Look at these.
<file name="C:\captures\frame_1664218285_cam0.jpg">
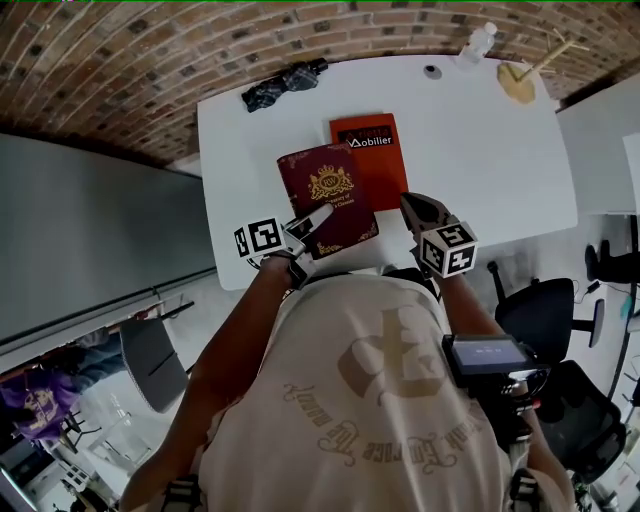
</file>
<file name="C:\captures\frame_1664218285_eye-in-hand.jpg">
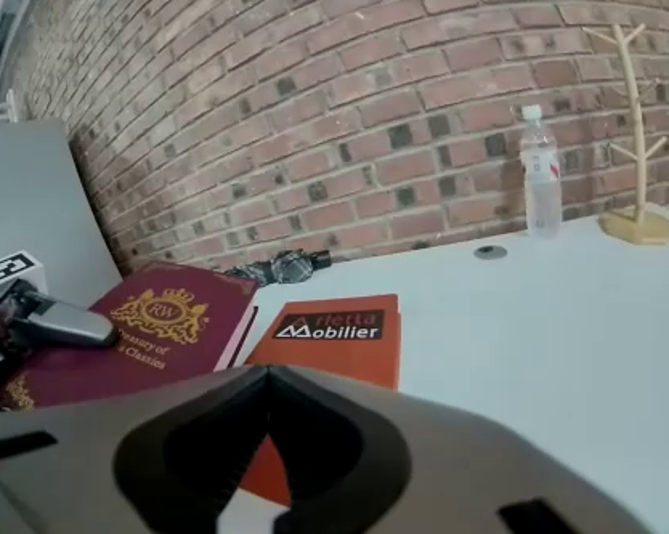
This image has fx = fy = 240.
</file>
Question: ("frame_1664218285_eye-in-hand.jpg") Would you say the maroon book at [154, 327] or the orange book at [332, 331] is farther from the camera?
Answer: the orange book

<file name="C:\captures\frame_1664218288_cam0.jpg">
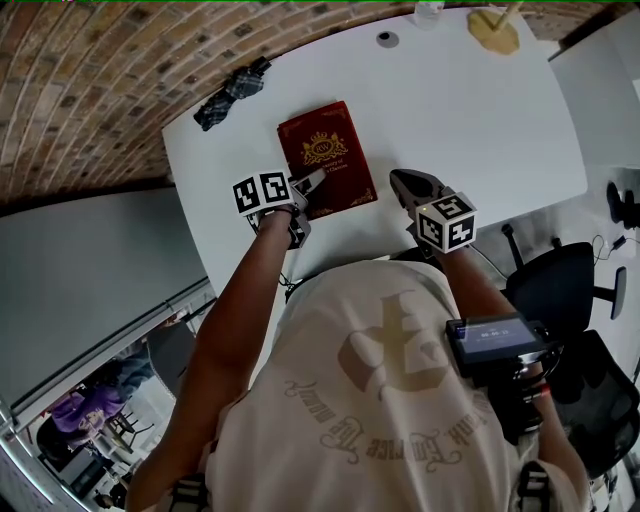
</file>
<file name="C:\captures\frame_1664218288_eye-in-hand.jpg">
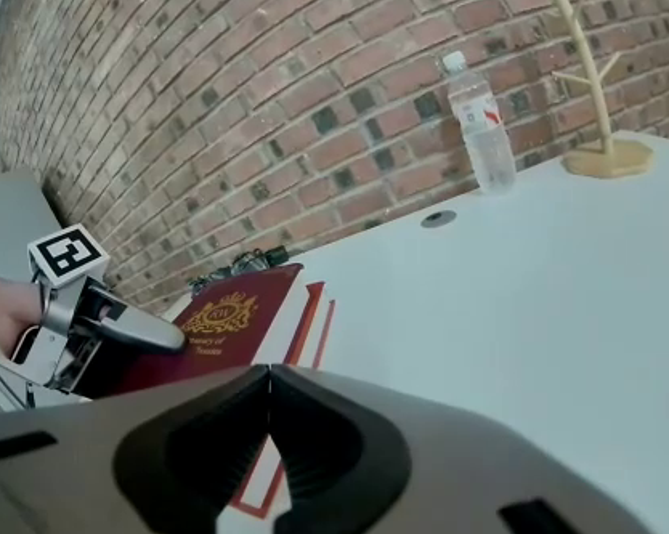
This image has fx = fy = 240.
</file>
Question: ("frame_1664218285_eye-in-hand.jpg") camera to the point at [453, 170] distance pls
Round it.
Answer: approx. 45 centimetres

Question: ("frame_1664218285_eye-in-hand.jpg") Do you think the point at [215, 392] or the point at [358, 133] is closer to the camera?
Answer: the point at [215, 392]

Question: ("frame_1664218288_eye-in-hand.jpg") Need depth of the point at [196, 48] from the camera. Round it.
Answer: approx. 34 centimetres

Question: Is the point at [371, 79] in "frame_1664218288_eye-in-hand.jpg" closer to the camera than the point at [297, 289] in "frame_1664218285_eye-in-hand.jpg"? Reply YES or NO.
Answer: YES

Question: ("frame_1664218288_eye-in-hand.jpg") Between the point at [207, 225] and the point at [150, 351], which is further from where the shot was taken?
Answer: the point at [207, 225]

